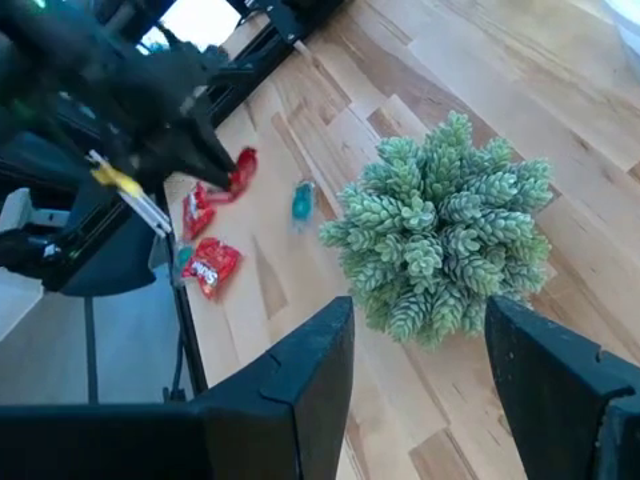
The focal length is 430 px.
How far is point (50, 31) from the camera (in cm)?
30.8
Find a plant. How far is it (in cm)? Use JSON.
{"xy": [438, 239], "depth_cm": 25.1}
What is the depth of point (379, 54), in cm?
52.9
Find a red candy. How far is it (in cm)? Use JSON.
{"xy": [215, 260], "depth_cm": 53.4}
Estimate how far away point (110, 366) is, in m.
2.11
